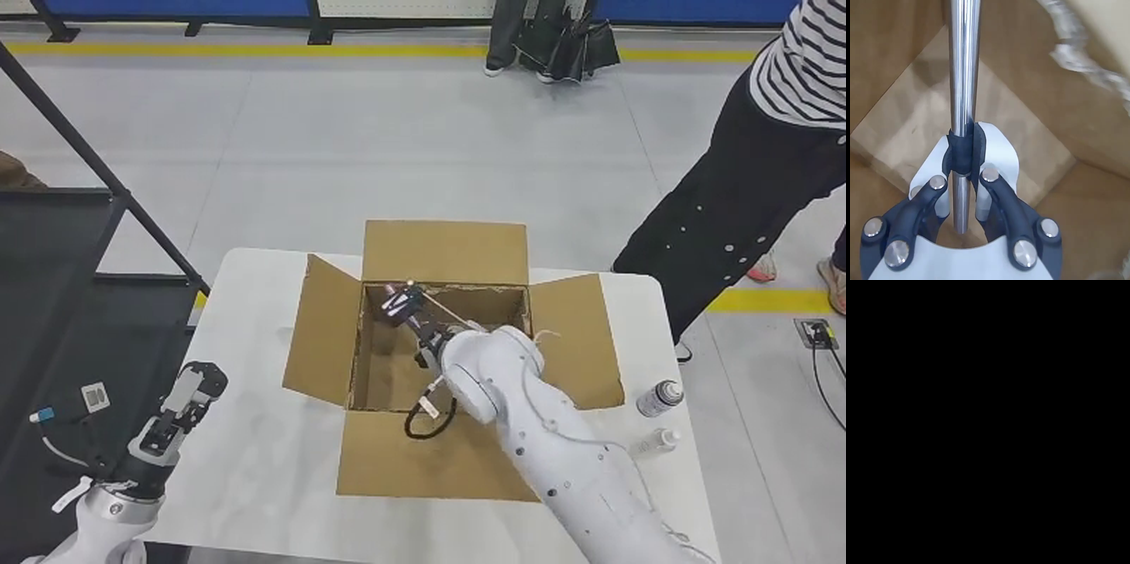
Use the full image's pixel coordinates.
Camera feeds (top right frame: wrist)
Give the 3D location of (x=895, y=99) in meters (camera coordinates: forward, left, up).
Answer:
(0.219, 0.130, 0.053)

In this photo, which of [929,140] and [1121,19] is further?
[929,140]

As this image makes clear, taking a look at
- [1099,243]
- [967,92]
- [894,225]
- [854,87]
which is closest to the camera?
[894,225]

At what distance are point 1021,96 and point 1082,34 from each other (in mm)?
138

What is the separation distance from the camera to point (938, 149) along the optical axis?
0.108 meters

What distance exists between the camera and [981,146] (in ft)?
0.333

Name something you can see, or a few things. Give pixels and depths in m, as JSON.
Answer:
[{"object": "shiny metal rod", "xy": [963, 47], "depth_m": 0.084}]

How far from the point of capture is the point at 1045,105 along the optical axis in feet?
0.711

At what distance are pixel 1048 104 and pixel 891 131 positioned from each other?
0.210 metres

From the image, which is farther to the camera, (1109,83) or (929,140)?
(929,140)

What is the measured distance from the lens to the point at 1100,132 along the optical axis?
0.578 ft

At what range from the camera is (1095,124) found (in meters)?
0.170

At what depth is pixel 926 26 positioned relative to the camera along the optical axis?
0.594 ft

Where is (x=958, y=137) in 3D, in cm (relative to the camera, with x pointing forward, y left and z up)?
(11.5, 2.1, 0.1)

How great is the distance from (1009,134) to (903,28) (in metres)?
0.192

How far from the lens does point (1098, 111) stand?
0.501 feet

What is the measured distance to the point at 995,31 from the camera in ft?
0.543

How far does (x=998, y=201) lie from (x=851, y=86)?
0.547 feet
